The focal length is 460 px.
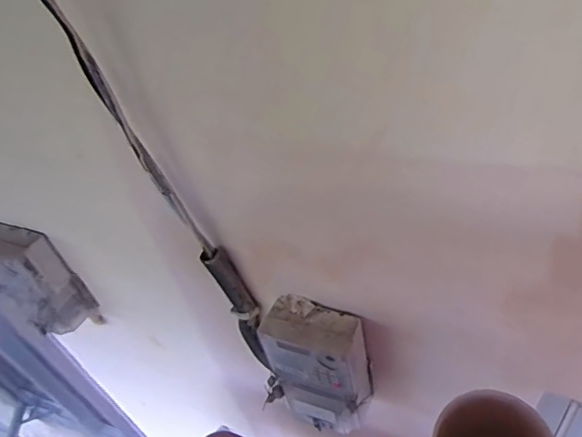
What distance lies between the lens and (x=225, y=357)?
3.461ft

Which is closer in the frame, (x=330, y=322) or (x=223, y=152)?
(x=223, y=152)

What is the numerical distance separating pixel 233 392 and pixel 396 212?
0.799 metres

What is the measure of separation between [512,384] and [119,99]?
0.525 meters

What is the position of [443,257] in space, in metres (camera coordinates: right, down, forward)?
(0.146, 0.037, 0.425)

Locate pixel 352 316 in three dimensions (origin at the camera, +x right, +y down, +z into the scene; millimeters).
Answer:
(77, 119, 568)

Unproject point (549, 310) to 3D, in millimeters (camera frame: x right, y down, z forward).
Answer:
(245, 88, 412)

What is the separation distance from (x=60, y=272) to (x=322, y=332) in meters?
0.483

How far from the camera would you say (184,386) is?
1054mm

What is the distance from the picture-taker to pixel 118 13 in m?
0.403

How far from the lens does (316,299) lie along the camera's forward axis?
1.921 feet

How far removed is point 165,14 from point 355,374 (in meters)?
0.449

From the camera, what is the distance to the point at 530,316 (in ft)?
1.424

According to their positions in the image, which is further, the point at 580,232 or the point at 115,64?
the point at 115,64

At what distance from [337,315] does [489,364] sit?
0.187 metres

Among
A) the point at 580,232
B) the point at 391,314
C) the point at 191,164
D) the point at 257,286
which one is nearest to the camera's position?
the point at 580,232

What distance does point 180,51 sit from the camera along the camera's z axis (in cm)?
42.3

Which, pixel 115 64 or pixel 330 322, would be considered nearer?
pixel 115 64

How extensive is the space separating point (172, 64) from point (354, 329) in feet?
1.151

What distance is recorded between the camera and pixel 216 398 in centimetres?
107.9

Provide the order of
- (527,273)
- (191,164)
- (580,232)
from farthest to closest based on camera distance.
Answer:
(191,164), (527,273), (580,232)

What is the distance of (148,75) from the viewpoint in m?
0.441

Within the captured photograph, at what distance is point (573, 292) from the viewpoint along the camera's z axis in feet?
1.246
